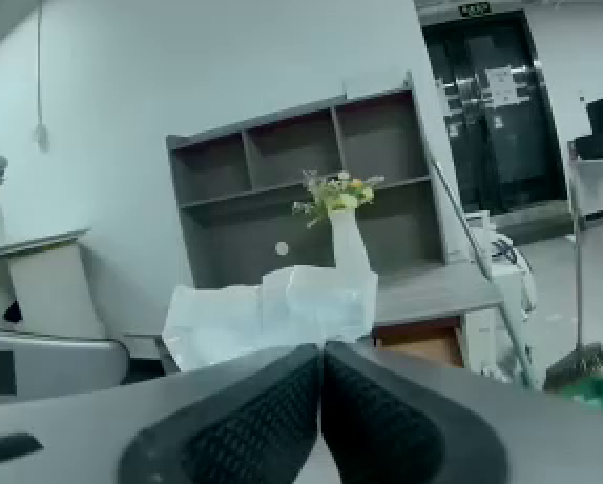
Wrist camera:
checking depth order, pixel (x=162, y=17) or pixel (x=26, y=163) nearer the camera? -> pixel (x=162, y=17)
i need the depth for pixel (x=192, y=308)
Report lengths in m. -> 0.13 m
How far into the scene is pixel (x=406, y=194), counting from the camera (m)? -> 1.03 m
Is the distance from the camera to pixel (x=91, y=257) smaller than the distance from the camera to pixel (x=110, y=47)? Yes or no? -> no
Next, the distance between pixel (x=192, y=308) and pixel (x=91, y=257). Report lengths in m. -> 1.68 m
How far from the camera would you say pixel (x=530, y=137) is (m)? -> 3.18 m
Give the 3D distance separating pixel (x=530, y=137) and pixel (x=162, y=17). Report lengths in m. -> 4.00 m
